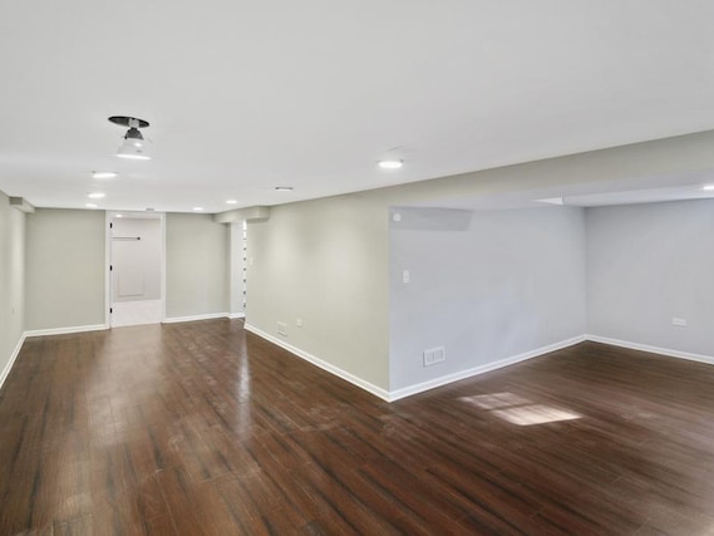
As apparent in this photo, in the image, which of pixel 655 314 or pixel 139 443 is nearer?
pixel 139 443

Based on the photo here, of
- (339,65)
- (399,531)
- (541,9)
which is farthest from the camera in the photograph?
(399,531)

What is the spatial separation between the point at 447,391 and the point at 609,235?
4.23m

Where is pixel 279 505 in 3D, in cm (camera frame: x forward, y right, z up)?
(246, -51, -154)

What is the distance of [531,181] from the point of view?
298 centimetres

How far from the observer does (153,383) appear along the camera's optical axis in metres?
4.56

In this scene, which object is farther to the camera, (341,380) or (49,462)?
(341,380)

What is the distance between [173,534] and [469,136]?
9.44 feet

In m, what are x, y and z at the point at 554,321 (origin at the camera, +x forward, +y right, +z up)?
(6.10, 3.10, -0.85)

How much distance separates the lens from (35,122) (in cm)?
191

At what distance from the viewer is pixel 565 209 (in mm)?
6283

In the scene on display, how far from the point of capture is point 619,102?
173 centimetres

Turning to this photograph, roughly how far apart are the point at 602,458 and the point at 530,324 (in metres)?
2.77

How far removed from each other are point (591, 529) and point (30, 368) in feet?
21.1

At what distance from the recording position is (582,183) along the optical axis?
2768 mm

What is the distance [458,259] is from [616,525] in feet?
9.56

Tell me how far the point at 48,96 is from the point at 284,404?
10.8 ft

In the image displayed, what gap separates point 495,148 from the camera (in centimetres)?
253

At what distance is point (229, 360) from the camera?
216 inches

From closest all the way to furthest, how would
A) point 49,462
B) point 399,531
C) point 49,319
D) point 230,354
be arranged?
point 399,531 < point 49,462 < point 230,354 < point 49,319

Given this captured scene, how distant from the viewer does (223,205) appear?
20.8ft

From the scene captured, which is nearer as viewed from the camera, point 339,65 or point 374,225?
point 339,65

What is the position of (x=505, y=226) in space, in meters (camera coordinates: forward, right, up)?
(5.28, 2.02, 0.57)
